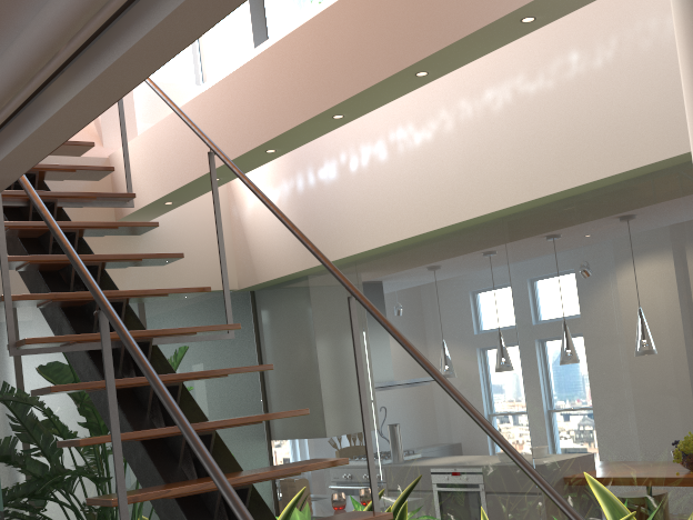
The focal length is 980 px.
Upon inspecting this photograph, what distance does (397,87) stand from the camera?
3888 mm

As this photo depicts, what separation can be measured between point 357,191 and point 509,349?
1.26 meters

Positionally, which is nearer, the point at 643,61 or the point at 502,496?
the point at 643,61

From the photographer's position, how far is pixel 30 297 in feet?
11.2

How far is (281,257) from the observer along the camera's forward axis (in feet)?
19.3

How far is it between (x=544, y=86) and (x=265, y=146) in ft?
4.24

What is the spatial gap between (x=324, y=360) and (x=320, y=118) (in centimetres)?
199

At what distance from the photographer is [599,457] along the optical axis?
4091mm

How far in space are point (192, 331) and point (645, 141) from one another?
1.83 metres

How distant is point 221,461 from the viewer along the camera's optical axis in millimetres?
3114

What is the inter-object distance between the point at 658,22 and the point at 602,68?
29 cm

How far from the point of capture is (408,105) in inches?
192

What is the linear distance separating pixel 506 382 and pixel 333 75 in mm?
1620

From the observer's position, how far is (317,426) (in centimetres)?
589

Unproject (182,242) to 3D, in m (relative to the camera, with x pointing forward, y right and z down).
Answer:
(6.18, -1.01, -0.10)

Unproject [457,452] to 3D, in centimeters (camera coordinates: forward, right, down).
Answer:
(485, 55, 96)

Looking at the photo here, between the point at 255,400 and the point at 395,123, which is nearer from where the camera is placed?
the point at 395,123

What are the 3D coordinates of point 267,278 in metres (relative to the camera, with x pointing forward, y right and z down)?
(6.04, -0.48, 0.11)

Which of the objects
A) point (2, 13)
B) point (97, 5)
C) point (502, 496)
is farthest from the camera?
point (502, 496)

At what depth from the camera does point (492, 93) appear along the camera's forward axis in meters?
4.38

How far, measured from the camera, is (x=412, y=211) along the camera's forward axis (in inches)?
192

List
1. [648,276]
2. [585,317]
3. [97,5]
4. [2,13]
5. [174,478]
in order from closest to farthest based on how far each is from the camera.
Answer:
[97,5], [2,13], [174,478], [648,276], [585,317]

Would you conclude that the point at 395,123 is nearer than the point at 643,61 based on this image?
No
